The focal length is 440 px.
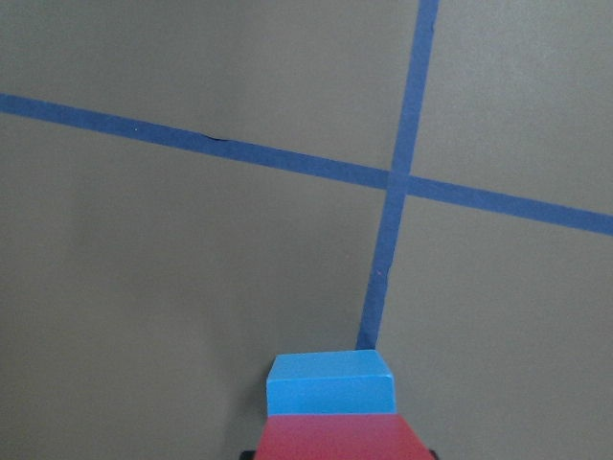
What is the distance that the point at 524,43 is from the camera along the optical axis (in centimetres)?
22.7

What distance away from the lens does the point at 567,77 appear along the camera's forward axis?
0.226 m

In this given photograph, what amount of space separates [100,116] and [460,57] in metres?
0.187

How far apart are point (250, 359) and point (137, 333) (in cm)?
5.8

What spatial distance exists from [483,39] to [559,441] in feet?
0.671

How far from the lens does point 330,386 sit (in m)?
0.169

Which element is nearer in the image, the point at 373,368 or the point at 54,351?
the point at 373,368

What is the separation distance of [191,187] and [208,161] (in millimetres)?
16

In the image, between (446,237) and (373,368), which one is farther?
(446,237)

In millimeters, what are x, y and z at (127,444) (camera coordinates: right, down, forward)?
(-88, 105, 219)

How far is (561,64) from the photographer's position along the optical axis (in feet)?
0.743

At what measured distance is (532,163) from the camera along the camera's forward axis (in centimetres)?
22.4

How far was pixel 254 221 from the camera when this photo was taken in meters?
0.224

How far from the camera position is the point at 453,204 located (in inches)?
8.81

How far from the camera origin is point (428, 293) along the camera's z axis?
0.222 meters

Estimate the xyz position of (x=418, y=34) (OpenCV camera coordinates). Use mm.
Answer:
(57, -101, 228)

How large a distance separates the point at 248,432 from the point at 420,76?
19.8cm

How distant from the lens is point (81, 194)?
0.739 feet

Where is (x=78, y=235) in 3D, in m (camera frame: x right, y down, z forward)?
(-0.115, 0.002, 0.224)

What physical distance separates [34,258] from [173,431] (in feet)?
0.366
